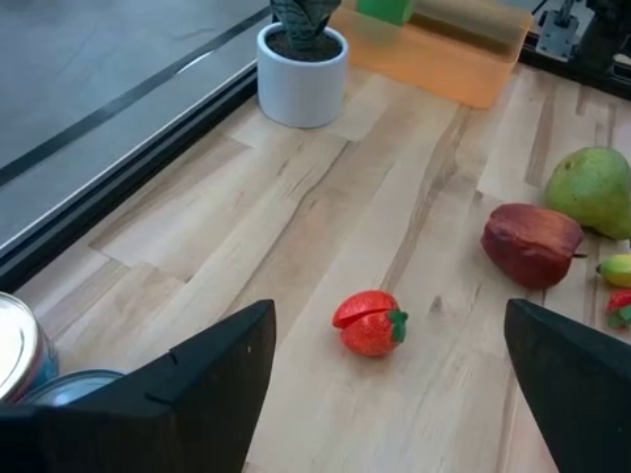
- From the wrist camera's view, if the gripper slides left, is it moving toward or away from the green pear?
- Away from.
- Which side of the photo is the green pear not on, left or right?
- Left.
